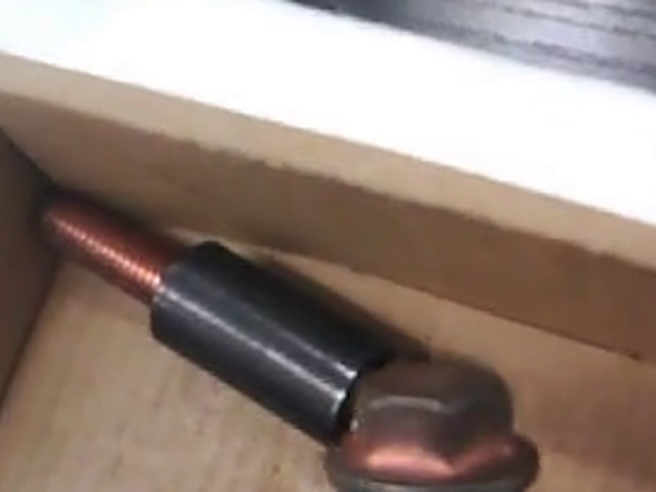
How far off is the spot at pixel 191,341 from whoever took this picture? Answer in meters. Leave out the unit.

0.186

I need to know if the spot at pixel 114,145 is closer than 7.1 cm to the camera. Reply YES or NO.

NO

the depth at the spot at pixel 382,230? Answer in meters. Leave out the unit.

0.169

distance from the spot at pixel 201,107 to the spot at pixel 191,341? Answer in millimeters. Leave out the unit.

38

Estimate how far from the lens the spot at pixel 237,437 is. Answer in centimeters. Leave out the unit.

19.1

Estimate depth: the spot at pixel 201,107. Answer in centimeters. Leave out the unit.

16.9

